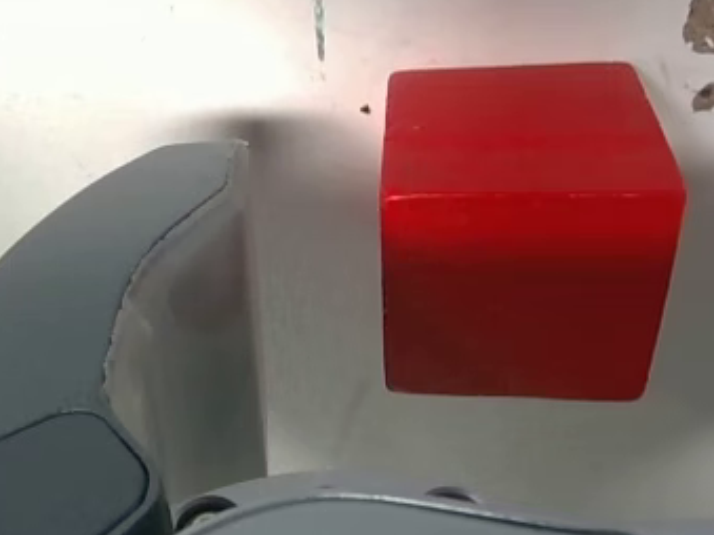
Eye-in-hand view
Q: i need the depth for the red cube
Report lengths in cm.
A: 10.7
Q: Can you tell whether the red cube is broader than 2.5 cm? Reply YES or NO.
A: YES
